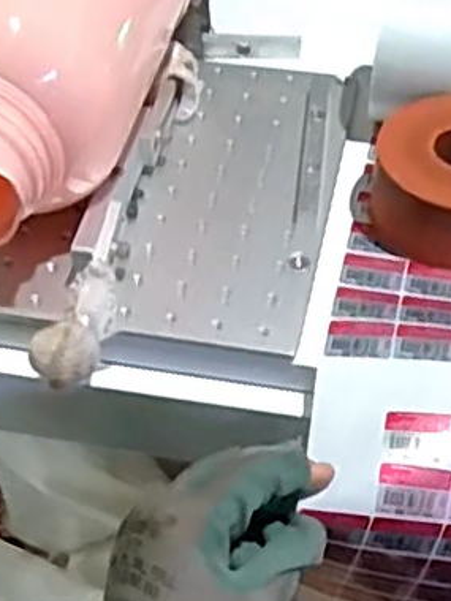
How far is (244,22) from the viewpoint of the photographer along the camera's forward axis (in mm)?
668

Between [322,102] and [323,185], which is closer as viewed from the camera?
[323,185]

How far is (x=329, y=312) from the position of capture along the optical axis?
0.492m

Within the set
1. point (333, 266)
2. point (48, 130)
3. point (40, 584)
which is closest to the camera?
point (48, 130)

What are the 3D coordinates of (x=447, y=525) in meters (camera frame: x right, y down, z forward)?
(0.108, 0.110, 0.439)

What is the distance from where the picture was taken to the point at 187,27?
0.630 meters

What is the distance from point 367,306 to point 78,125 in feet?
0.582

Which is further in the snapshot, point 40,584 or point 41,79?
point 40,584

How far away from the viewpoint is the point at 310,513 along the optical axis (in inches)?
17.06

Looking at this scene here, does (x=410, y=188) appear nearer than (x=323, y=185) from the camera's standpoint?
Yes

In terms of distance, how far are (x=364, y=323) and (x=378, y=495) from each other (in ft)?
0.311

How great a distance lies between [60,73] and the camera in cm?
47.9

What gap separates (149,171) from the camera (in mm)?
564

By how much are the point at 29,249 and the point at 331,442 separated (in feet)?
0.680

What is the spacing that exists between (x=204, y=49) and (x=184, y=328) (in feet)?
0.808

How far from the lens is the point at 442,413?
44.4 cm

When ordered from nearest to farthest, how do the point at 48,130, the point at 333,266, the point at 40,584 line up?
the point at 48,130, the point at 333,266, the point at 40,584

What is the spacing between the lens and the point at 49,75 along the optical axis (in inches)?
18.63

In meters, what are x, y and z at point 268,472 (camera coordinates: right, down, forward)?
(0.019, 0.077, 0.408)

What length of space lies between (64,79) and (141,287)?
0.112 meters

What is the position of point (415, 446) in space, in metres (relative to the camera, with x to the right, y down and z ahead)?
(0.092, 0.071, 0.439)

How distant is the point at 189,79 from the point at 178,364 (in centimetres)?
20.2

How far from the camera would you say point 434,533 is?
1.444 ft
